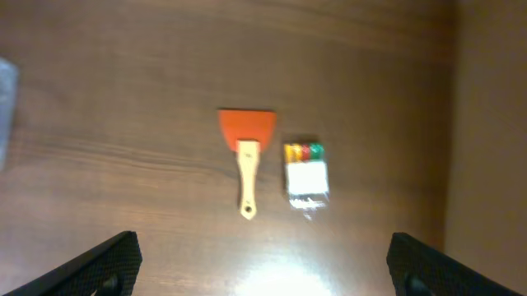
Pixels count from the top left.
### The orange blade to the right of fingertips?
no

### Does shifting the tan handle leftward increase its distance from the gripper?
yes

